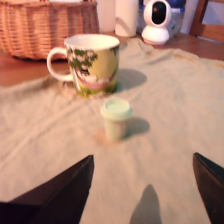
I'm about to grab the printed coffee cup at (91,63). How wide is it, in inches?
4.2 in.
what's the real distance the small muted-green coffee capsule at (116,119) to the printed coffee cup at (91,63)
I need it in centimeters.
11.3 cm.
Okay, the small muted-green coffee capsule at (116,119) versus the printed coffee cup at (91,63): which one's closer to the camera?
The small muted-green coffee capsule.
